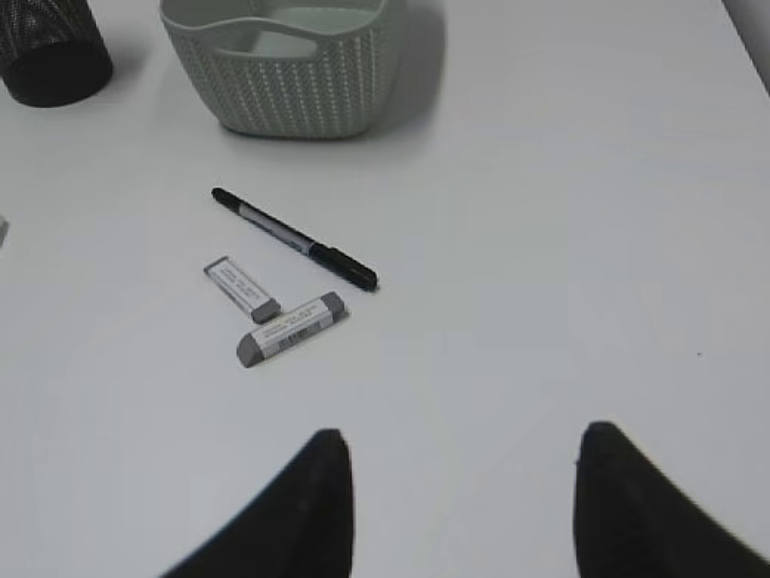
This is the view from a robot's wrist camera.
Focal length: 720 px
What would it take, sideways and vertically, for the arm to point at the basket at pixel (277, 67)?
Answer: left by 0.115 m / up by 0.032 m
what is distance of the eraser at pixel (311, 318) to the camera
Answer: 0.415 m
Is the basket at pixel (277, 67) beyond where the jaws end up after a 0.2 m advance along their pointing direction? Reply YES or NO.
Answer: YES
